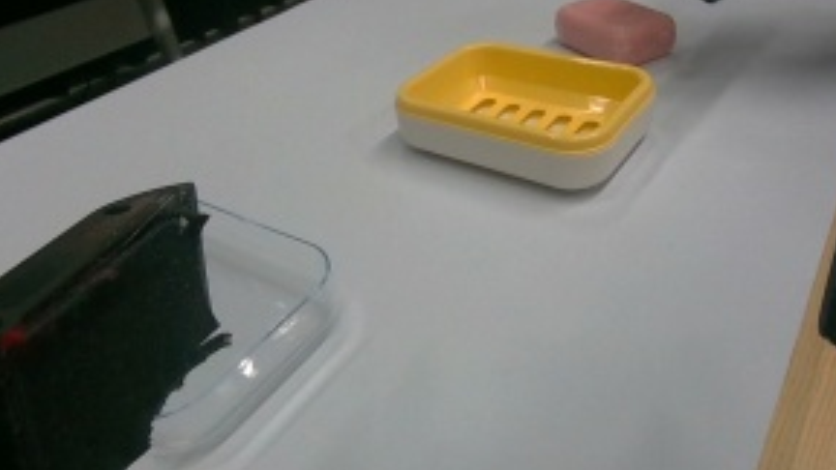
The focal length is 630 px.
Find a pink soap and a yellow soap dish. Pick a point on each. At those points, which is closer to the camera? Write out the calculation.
Pink soap: pixel (611, 30), depth ≈ 43.2 cm
Yellow soap dish: pixel (529, 137), depth ≈ 31.5 cm
Depths: 31.5 < 43.2
Closer: yellow soap dish
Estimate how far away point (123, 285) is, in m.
0.071
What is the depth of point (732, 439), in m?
0.206
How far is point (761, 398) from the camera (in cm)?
21.8
